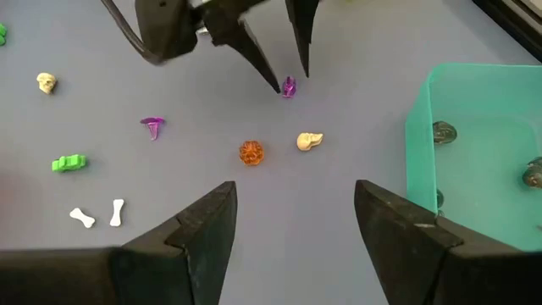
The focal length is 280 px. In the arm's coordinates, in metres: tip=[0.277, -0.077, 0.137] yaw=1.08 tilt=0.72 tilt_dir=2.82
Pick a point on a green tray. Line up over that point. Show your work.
Green tray: at (491, 102)
Where the gripper would land: (304, 226)
Error right in the image ≈ 0.164 m
Error up in the image ≈ 0.100 m
Image right, in the arm's axes = (cos(yaw), sin(yaw)) = (cos(1.08), sin(1.08)) = (0.471, 0.882)
Image up, in the arm's axes = (-sin(yaw), cos(yaw)) = (-0.882, 0.471)
Move = error right × image right + error up × image up = 0.164 × (0.471, 0.882) + 0.100 × (-0.882, 0.471) = (-0.011, 0.192) m
Goal = tip + move = (0.277, -0.077) + (-0.011, 0.192) = (0.266, 0.115) m
Length of the move = √((-0.011)² + 0.192²) = 0.192 m
Already lined up (within 0.02 m)? 0.192 ≥ 0.02, so no
